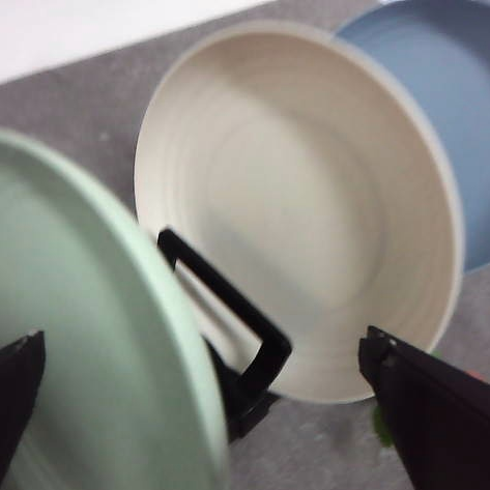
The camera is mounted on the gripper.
in-plane offset from the gripper axis to the blue plate at 457,52:
Right 18.4 cm, up 8.6 cm.
lateral move to align with the green plate at 24,246:
Left 8.4 cm.
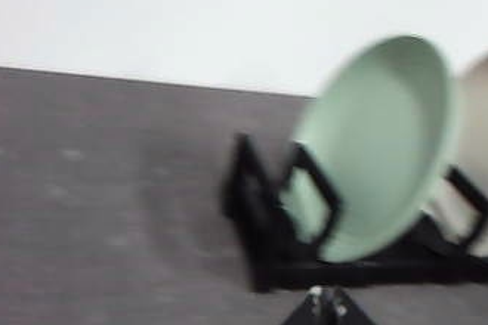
lateral move to align with the rack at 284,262:
Left 3.4 cm.
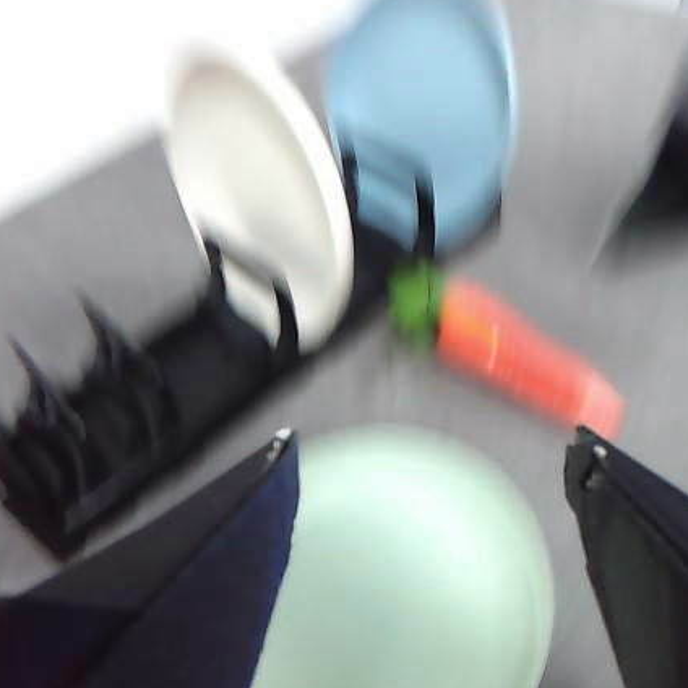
lateral move to align with the carrot:
Right 1.5 cm.
